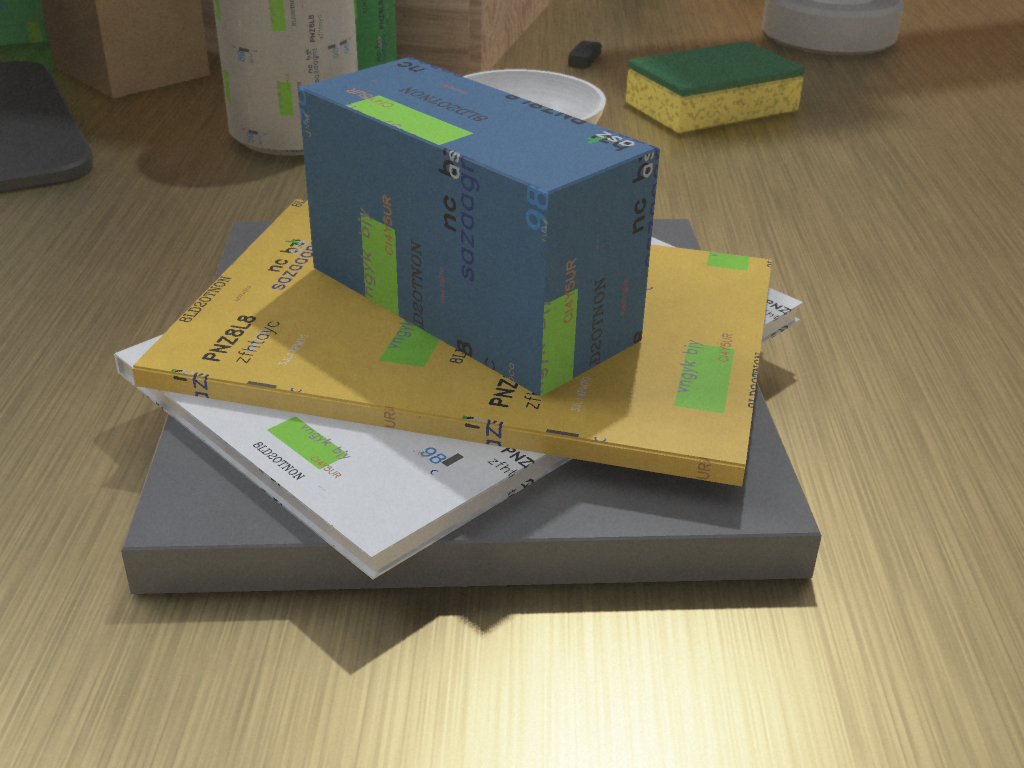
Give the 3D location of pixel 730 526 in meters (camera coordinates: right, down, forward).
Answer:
(0.077, 0.050, 0.401)

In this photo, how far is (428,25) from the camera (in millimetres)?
838

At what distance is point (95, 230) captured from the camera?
63.2cm

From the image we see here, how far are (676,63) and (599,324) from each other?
1.361 ft

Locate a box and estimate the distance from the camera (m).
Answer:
[481,217], 0.415 m

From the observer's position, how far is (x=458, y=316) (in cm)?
44.8

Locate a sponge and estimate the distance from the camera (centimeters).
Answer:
(713, 86), 76.1 centimeters

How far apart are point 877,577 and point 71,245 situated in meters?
0.447

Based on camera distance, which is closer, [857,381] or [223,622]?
[223,622]

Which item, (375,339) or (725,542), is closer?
(725,542)

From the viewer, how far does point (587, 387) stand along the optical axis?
17.25 inches

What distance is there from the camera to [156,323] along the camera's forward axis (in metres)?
0.551

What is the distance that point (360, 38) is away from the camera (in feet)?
2.596

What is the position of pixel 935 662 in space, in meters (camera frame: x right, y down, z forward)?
(0.141, 0.092, 0.379)

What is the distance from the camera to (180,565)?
39.1cm

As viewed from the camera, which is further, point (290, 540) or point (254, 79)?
point (254, 79)

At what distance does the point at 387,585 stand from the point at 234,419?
3.52 inches

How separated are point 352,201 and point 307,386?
8.5cm

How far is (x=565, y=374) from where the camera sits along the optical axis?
1.433 ft
